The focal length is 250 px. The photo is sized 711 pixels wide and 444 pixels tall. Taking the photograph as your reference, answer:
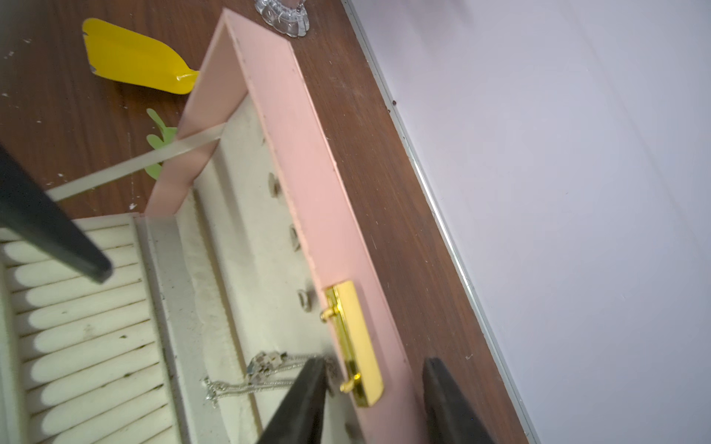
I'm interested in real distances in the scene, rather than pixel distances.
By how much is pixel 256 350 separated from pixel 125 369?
112 mm

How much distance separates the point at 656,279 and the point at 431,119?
1.260 feet

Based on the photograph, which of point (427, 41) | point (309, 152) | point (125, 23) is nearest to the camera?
point (309, 152)

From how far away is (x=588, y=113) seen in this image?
0.315 m

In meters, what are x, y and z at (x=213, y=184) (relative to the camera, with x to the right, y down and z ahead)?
(-0.095, -0.023, 0.155)

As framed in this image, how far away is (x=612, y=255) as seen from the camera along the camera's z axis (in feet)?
1.065

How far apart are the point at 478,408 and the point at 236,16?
0.550 metres

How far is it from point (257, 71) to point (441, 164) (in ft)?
1.444

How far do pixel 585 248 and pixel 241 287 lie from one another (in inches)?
16.80

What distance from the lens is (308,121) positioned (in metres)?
0.099

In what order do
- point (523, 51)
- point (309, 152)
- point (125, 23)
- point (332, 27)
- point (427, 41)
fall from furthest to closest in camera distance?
1. point (332, 27)
2. point (427, 41)
3. point (523, 51)
4. point (125, 23)
5. point (309, 152)

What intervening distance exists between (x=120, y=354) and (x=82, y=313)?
1.37 inches

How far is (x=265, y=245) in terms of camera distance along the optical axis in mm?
122

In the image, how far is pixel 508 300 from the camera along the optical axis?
1.439 feet

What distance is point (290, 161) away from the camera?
8.7 cm

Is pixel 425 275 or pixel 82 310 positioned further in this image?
pixel 425 275

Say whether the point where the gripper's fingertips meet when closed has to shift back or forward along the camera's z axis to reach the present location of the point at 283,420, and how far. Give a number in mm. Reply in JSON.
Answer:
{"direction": "back", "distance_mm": 31}

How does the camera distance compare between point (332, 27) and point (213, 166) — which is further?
point (332, 27)

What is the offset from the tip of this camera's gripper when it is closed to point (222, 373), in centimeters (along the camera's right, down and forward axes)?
(-9.7, 4.3, 7.1)

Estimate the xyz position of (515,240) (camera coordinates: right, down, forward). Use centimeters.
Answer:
(24.7, 2.6, 41.1)

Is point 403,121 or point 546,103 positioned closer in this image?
point 546,103

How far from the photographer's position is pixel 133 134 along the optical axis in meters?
0.269

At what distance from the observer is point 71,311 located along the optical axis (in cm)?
16.3

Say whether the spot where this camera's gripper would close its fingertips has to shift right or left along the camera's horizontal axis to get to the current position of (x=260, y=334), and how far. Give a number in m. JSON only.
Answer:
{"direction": "left", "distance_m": 0.058}

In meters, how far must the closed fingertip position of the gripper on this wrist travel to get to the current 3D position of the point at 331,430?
0.029

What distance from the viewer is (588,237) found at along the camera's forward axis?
13.33 inches

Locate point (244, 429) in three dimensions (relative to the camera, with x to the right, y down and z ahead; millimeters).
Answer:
(-75, 120, 155)
